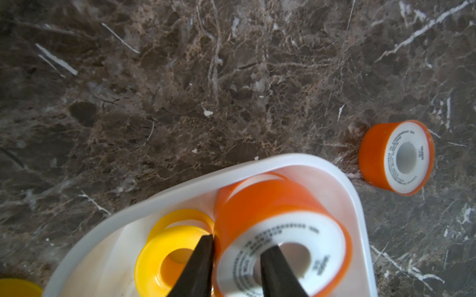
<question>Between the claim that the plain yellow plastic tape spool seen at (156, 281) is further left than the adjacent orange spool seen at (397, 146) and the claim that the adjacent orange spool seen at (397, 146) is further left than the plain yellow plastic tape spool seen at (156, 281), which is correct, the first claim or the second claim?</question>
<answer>the first claim</answer>
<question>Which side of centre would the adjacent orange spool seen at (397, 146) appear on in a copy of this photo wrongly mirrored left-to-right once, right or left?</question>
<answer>left</answer>
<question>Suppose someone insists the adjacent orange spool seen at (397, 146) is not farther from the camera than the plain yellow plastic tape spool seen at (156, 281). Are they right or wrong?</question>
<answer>wrong</answer>
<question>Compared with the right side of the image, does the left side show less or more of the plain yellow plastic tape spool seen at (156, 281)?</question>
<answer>more</answer>
